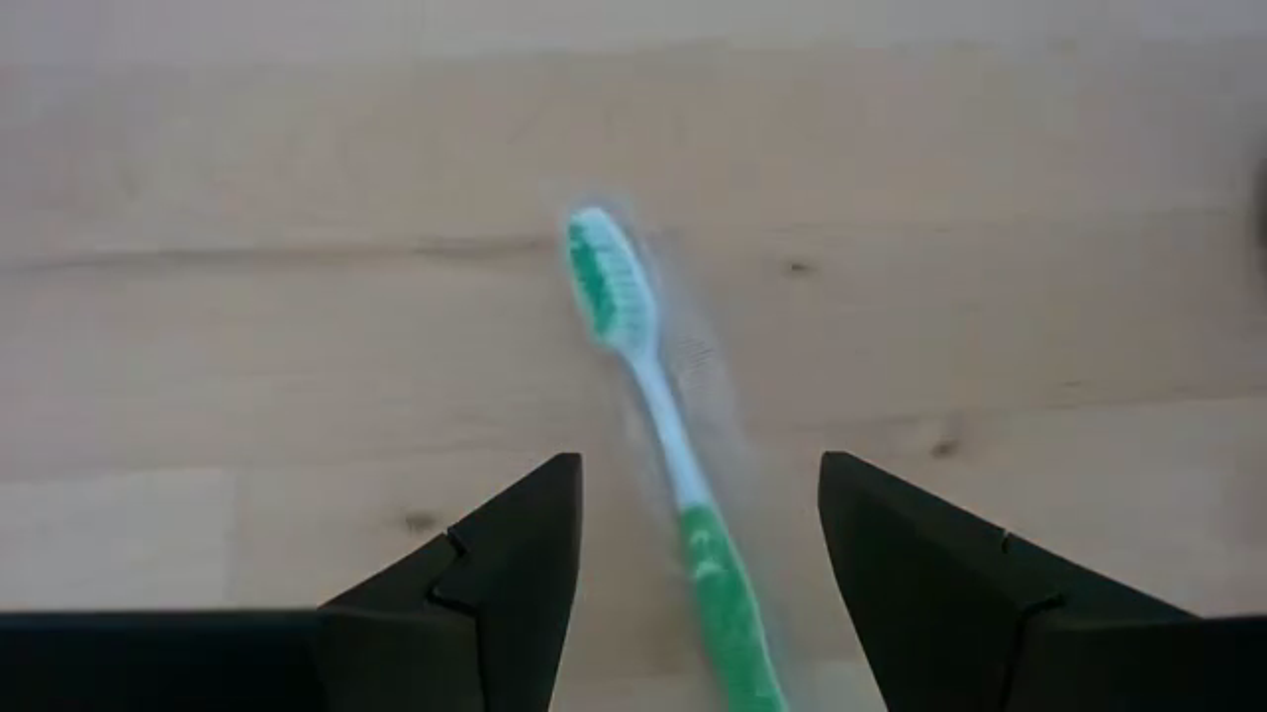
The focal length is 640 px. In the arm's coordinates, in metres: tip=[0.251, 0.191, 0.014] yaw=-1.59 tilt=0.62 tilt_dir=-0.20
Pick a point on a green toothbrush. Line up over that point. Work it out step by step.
Green toothbrush: pixel (664, 428)
Spot straight below the gripper: (673, 484)
Error right in the picture ≈ -0.002 m
Error up in the picture ≈ 0.012 m
Picture right, in the arm's axes = (cos(yaw), sin(yaw)) = (cos(-1.59), sin(-1.59)) = (-0.019, -1.000)
Picture up, in the arm's axes = (-sin(yaw), cos(yaw)) = (1.000, -0.019)
Move = error right × picture right + error up × picture up = -0.002 × (-0.019, -1.000) + 0.012 × (1.000, -0.019) = (0.012, 0.002) m
New position = tip + move = (0.251, 0.191) + (0.012, 0.002) = (0.263, 0.193) m
Distance to move = √(0.012² + 0.002²) = 0.012 m
Lined up before moving (within 0.02 m)? 0.012 < 0.02, so yes
